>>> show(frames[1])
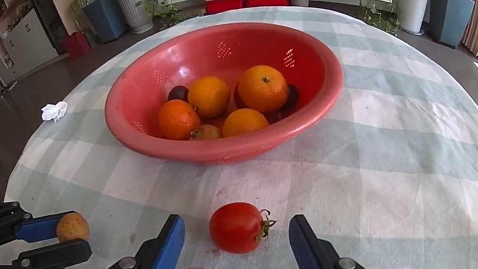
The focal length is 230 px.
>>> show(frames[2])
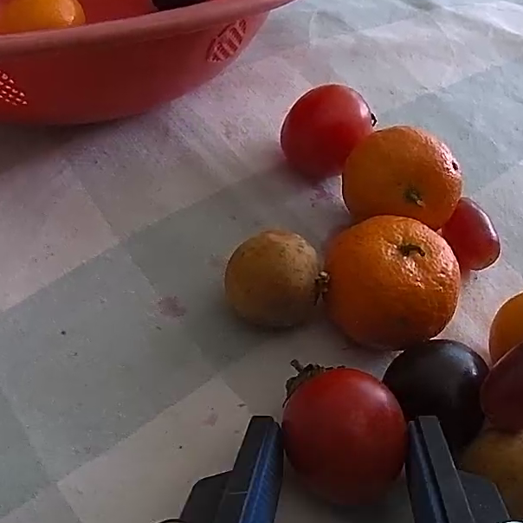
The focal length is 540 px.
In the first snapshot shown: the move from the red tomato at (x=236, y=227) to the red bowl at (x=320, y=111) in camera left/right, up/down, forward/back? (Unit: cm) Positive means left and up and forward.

-4.8, 6.5, 0.0

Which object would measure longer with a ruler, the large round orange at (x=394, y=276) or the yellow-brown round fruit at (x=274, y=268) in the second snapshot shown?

large round orange

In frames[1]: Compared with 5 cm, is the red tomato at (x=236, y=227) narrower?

yes

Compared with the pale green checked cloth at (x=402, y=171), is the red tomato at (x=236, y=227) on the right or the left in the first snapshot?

left

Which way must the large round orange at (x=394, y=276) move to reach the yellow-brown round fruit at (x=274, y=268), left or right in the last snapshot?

left

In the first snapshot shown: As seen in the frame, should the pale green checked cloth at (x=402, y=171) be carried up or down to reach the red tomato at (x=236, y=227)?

down

